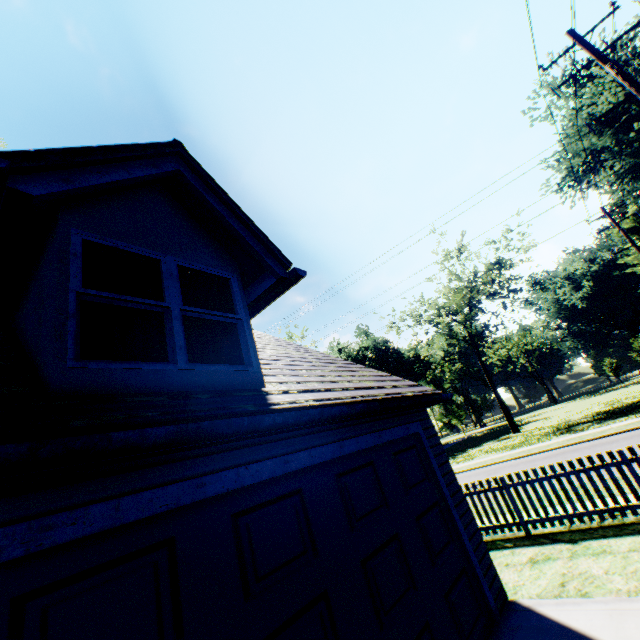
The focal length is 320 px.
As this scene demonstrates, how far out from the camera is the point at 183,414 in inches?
103

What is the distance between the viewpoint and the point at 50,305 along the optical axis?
2.85 meters

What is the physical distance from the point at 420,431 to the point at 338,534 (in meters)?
2.97

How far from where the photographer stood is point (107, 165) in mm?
3217

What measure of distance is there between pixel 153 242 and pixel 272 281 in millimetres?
1578

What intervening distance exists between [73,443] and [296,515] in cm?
223

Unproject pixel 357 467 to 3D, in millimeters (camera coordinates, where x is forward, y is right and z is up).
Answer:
(4277, 501, -1972)

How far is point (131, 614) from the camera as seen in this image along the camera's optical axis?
2037mm

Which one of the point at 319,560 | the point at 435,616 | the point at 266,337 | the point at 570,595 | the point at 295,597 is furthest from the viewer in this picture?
the point at 266,337

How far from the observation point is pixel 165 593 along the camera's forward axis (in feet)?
7.25

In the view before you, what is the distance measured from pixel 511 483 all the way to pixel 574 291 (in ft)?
236

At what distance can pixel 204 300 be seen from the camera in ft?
14.0

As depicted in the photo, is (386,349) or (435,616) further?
(386,349)

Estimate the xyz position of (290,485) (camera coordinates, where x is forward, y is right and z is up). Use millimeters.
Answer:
(3375, -311, -1746)

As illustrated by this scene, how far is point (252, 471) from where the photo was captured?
3082mm

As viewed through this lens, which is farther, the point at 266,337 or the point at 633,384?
the point at 633,384

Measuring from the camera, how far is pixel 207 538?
2562 millimetres

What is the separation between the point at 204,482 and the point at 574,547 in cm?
757

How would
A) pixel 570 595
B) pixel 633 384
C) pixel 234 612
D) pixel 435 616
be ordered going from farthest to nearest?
pixel 633 384, pixel 570 595, pixel 435 616, pixel 234 612

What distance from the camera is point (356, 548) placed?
142 inches

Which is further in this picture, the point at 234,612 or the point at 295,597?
the point at 295,597

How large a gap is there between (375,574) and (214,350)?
10.5 feet

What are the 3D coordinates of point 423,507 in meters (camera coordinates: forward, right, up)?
(4.93, 1.59, -2.89)
